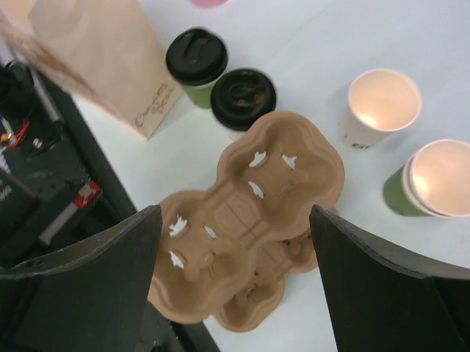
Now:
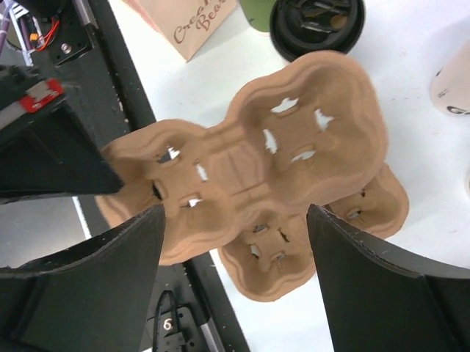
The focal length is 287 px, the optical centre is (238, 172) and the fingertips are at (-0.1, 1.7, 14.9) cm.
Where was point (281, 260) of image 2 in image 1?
[255, 292]
